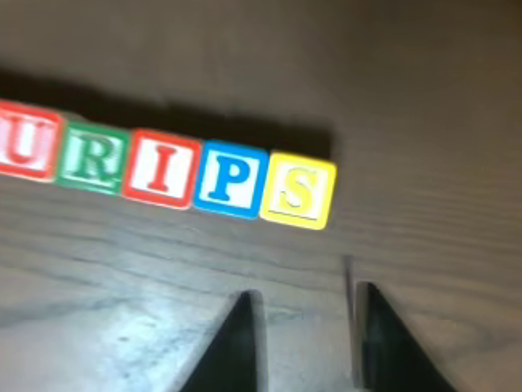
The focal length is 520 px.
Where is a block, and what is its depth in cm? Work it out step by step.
Position in the image: (299, 177)
Edges: (292, 226), (305, 158)
Span in pixels = √((305 − 292)² + (226 − 158)²) = 69 px
Actual span ≈ 3.0 cm
Depth = focal length × actual span / span in pixels = 520 × 3.0 / 69 = 22.6 cm
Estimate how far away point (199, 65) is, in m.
0.252
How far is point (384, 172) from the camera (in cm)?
26.0
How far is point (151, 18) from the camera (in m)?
0.250
